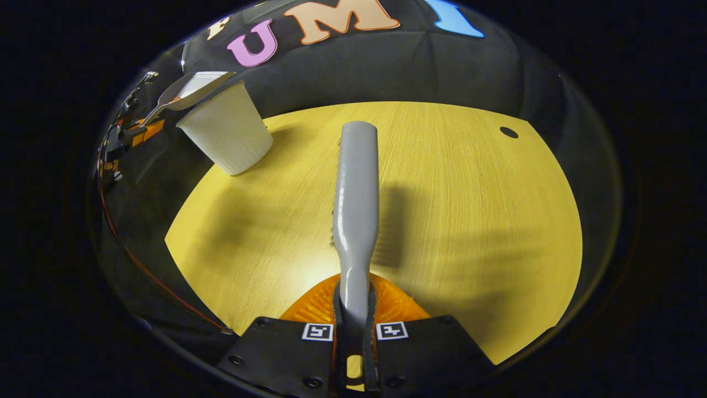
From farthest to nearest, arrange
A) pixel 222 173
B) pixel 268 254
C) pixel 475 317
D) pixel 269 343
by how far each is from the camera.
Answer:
1. pixel 222 173
2. pixel 268 254
3. pixel 475 317
4. pixel 269 343

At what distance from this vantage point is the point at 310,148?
0.325 metres

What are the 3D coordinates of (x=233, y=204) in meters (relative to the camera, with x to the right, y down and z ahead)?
(-0.223, -0.027, 0.300)

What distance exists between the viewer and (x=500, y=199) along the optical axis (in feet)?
0.625

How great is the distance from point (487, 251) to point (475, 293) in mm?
56

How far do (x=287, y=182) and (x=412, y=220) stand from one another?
20.9 cm

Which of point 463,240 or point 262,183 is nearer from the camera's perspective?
point 463,240

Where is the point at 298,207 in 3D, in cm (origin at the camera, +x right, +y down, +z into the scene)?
(-7.3, -1.5, 25.5)

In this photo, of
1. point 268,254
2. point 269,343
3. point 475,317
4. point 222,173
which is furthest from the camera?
point 222,173

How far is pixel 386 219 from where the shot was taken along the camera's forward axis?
0.214 metres

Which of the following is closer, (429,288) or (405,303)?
(405,303)

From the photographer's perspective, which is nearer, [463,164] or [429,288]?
[429,288]

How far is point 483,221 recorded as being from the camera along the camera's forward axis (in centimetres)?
18.2

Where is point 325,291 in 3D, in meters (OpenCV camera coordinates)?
(-0.016, 0.055, 0.110)

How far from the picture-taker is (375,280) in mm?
122

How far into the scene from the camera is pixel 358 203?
115 mm

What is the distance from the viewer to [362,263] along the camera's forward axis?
0.347 feet

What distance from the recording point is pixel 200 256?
26.0 cm

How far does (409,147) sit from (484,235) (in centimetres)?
19.2

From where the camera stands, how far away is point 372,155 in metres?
0.126

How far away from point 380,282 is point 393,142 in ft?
0.853

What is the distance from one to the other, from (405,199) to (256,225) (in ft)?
0.730

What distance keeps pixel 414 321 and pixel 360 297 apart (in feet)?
0.126
